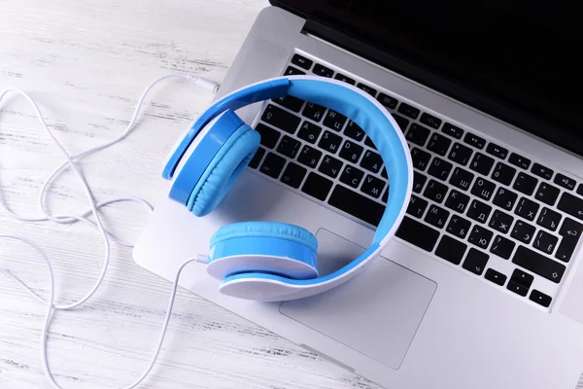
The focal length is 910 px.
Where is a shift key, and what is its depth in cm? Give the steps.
Location: (538, 264)
Endpoints: (514, 254), (562, 275)
Size in the image = √((562 - 514)² + (275 - 254)²) = 52 px
Real size ≈ 4.1 cm
Distance = focal length × real size / size in the image = 910 × 4.1 / 52 = 71.7 cm
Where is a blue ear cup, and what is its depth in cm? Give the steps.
Location: (263, 250)
Endpoints: (211, 249), (316, 251)
Size in the image = √((316 - 211)² + (251 - 249)²) = 105 px
Real size ≈ 7.7 cm
Distance = focal length × real size / size in the image = 910 × 7.7 / 105 = 66.7 cm
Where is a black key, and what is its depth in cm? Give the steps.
Location: (358, 205)
Endpoints: (331, 194), (435, 238)
Size in the image = √((435 - 331)² + (238 - 194)²) = 113 px
Real size ≈ 9.1 cm
Distance = focal length × real size / size in the image = 910 × 9.1 / 113 = 73.3 cm
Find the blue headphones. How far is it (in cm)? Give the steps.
Location: (271, 241)
Endpoints: (207, 265), (378, 103)
Size in the image = √((378 - 207)² + (265 - 103)²) = 236 px
Real size ≈ 17.5 cm
Distance = focal length × real size / size in the image = 910 × 17.5 / 236 = 67.5 cm
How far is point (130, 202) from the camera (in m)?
0.77
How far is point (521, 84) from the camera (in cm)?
70.4
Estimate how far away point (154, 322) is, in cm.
74.8
